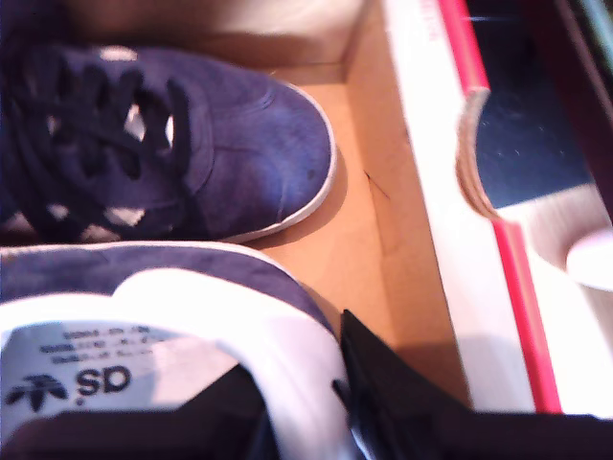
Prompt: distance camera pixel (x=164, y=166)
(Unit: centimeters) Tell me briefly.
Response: Somewhere near 16.2 centimeters.

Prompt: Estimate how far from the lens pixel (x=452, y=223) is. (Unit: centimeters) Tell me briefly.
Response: Depth: 16.3 centimeters.

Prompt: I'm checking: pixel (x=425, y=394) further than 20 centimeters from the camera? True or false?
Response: False.

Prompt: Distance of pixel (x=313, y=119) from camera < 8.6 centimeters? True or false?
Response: False.

